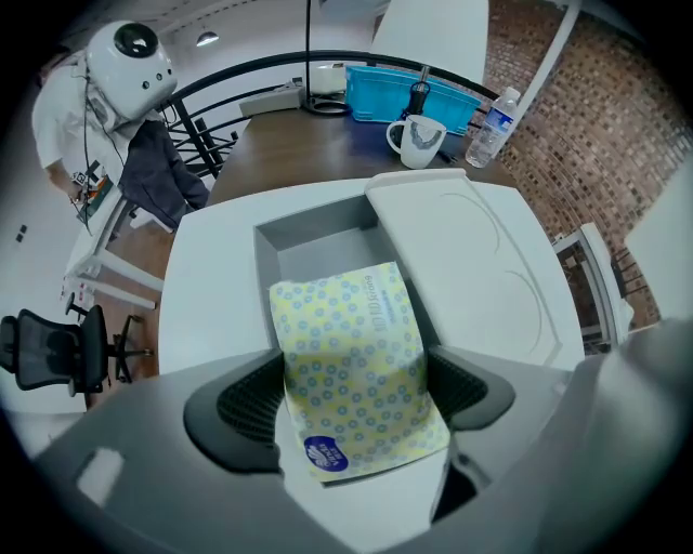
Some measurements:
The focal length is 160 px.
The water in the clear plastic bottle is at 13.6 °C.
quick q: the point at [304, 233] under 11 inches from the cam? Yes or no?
yes
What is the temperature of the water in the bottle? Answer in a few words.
13.6 °C
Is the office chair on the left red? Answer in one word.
No
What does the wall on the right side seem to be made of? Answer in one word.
Brick
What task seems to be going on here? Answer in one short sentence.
A gripper is putting a patterned pack into a grey box or taking it out.
